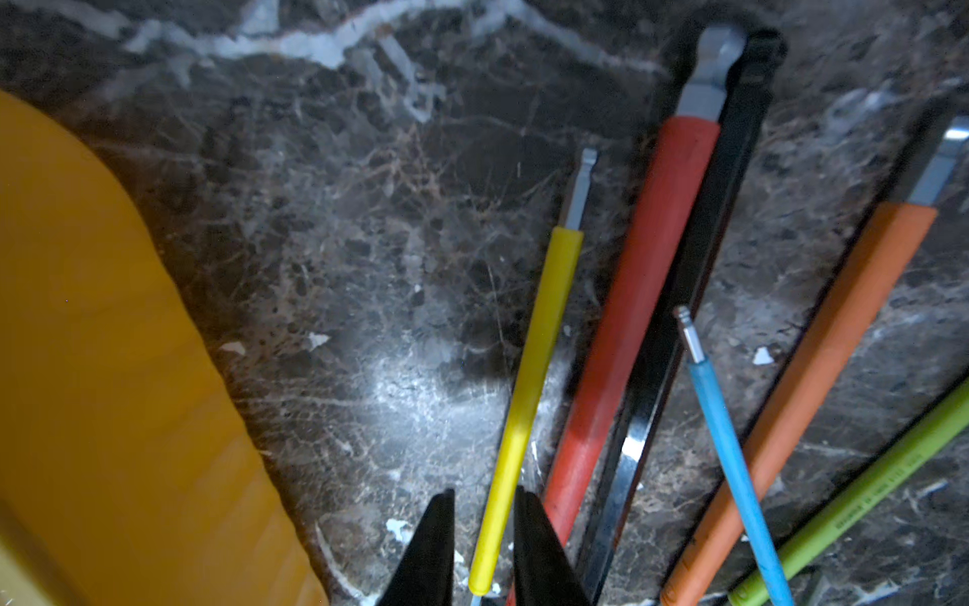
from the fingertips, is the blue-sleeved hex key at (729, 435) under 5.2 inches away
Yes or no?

yes

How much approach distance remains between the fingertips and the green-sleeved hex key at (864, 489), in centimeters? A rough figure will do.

2 centimeters

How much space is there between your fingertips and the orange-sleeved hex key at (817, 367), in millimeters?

110 millimeters

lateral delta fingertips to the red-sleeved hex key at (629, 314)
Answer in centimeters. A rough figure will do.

4 centimeters right

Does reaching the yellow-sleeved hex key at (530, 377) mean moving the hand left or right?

right

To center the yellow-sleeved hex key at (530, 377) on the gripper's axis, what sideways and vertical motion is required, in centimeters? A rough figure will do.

2 centimeters right, 2 centimeters up

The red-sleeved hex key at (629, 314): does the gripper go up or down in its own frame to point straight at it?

up

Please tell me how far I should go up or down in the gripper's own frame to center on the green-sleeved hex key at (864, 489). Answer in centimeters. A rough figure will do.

2 centimeters down

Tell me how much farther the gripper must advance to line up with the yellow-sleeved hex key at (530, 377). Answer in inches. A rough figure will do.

1 inch

